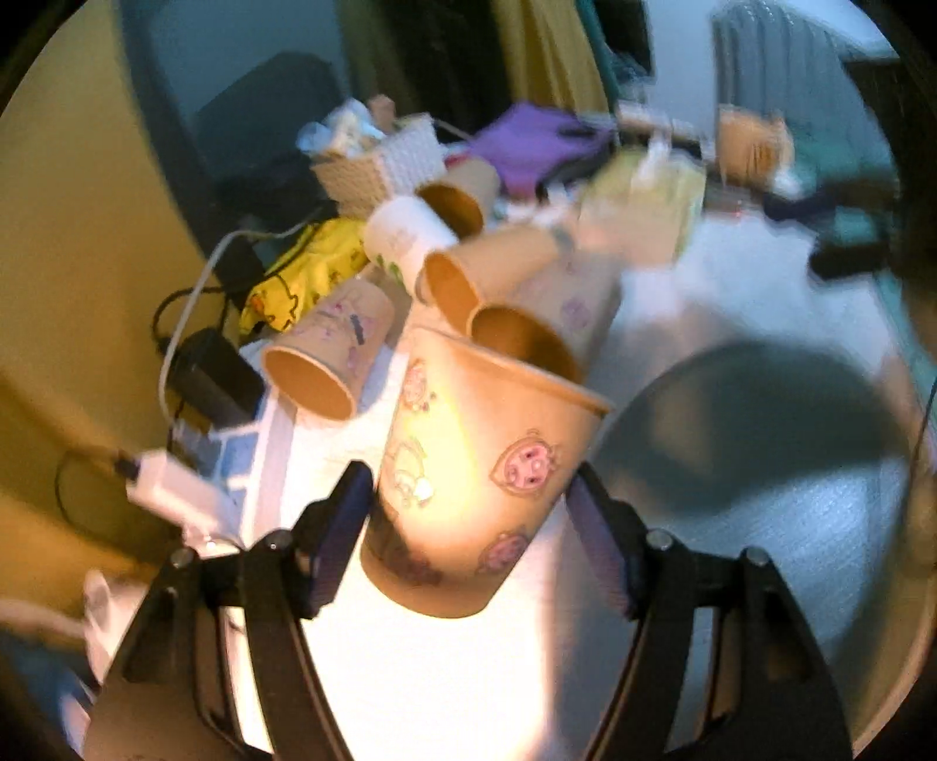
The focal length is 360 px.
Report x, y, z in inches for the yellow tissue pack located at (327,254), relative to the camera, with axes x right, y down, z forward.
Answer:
-4.3, -4.0, 10.2
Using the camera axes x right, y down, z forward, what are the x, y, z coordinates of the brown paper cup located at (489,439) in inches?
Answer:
0.2, 0.6, 3.4
